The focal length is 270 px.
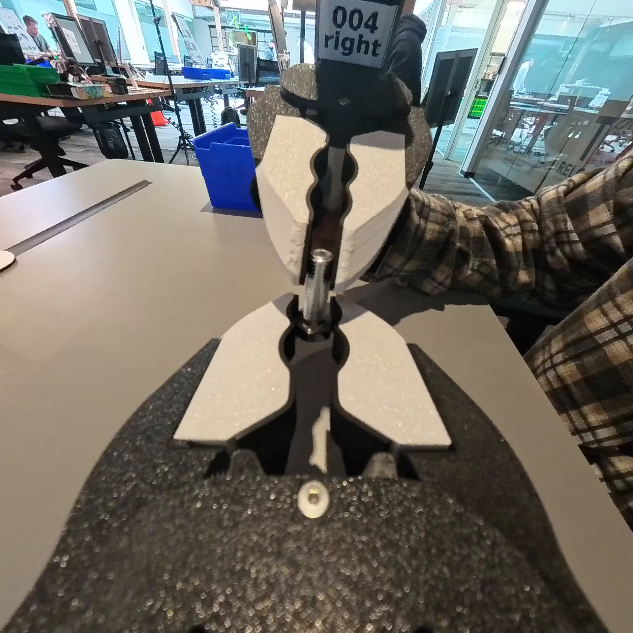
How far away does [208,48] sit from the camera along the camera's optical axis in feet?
15.899

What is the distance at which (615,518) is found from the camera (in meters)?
0.164

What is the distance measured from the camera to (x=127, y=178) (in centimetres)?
56.6

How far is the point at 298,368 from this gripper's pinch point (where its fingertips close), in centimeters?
10.6

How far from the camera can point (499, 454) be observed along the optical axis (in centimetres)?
6.2

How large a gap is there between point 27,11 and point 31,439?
8.194 metres

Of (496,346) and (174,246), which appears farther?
(174,246)

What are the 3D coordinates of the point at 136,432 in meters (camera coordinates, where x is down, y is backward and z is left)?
(0.028, -0.064, 0.043)

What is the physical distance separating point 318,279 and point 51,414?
0.224m

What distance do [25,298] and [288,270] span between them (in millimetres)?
339

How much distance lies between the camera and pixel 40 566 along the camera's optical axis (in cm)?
13.2

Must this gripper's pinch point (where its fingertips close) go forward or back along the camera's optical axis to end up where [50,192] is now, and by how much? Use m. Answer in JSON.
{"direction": "forward", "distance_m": 0.335}

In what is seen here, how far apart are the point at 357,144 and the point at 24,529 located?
0.263 m

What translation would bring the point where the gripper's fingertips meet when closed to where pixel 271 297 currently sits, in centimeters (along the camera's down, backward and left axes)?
(-1.2, -15.9, 5.0)

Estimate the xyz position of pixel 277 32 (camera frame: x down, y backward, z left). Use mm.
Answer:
(-1766, -1649, 245)

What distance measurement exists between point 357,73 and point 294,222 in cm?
12.3

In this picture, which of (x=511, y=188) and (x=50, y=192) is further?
(x=511, y=188)

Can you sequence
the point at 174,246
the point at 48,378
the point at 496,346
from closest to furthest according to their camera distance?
the point at 48,378 < the point at 496,346 < the point at 174,246

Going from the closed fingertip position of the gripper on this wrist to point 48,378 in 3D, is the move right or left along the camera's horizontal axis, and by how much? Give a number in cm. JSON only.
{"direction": "left", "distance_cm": 20.9}

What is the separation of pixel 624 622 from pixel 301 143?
0.280 metres

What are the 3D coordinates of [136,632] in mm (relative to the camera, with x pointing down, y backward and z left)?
(43, -36, 24)

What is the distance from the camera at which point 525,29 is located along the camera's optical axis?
8.969 ft

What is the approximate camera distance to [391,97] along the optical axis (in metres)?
0.142

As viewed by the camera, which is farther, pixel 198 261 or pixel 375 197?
pixel 198 261

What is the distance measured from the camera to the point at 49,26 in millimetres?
2244

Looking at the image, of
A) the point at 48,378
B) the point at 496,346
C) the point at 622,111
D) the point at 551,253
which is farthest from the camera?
the point at 622,111

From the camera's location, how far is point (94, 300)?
0.278 m
